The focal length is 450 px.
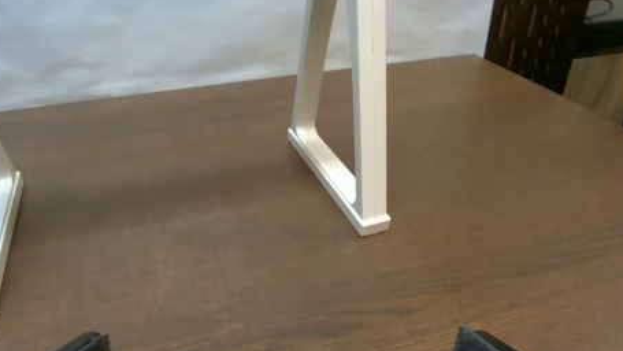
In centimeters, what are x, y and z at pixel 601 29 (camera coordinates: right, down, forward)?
(53.2, -26.7, 87.1)

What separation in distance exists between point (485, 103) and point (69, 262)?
50.1cm

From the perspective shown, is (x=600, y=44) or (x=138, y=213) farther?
(x=600, y=44)

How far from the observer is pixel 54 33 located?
0.516 m

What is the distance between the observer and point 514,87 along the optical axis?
632mm

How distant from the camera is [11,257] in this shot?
1.061ft

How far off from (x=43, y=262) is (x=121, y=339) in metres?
0.104

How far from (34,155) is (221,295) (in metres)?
0.283

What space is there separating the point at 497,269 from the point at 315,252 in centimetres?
13.5

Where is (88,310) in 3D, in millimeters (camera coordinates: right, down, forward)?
(-149, 90, 286)

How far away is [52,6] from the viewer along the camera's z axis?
0.502 meters

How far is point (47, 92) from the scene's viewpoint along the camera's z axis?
1.774ft

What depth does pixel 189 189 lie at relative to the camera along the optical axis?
0.407 m

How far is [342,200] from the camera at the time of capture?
38.1 centimetres

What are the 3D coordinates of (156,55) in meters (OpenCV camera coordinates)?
(-0.199, -0.153, 0.571)

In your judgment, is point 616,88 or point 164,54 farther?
point 616,88

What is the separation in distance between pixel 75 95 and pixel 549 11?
2.456 ft

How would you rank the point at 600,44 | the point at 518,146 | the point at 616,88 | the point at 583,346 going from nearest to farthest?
the point at 583,346
the point at 518,146
the point at 600,44
the point at 616,88

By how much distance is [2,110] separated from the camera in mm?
529

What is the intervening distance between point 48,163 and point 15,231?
0.104 meters

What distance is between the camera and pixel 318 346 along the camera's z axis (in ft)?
0.896

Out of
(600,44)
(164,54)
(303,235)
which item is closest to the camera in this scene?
(303,235)

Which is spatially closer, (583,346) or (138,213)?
(583,346)
